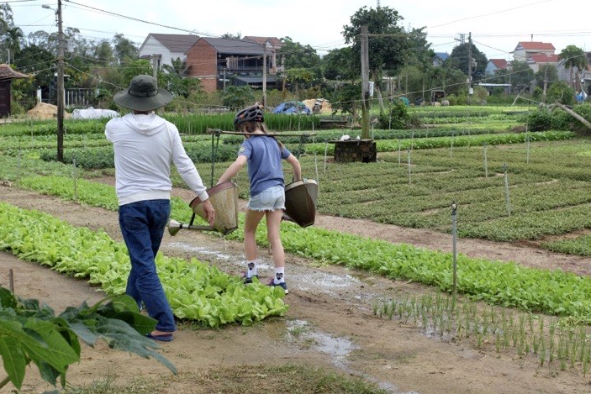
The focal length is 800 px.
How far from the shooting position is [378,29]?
37.1m

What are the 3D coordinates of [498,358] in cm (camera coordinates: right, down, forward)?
(153, 122, 612)

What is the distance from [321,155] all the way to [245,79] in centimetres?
3452

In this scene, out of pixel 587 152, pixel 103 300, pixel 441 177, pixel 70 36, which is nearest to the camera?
pixel 103 300

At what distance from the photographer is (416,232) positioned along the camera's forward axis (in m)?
13.0

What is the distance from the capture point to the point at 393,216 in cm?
1423

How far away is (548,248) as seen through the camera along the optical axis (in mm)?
11535

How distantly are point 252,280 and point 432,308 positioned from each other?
174 cm

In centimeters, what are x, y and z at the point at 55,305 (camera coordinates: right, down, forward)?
(-213, 96, 714)

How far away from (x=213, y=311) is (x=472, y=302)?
9.01 feet

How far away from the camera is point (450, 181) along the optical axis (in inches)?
751

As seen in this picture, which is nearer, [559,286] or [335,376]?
[335,376]

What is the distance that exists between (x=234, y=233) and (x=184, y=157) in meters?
5.11

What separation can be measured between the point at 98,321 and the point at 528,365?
175 inches

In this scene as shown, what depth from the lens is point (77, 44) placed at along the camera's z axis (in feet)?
216

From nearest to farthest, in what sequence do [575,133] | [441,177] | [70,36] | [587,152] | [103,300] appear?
1. [103,300]
2. [441,177]
3. [587,152]
4. [575,133]
5. [70,36]

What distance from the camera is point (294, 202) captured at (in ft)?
27.4

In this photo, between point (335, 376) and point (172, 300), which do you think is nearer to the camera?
point (335, 376)

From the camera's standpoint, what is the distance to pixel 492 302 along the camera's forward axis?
7863 millimetres

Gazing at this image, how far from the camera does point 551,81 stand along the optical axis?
65.8 meters

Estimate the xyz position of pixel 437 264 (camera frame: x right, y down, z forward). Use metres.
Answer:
(1.61, 0.76, 9.12)

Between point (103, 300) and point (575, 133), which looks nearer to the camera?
point (103, 300)

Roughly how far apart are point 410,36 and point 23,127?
19.0m
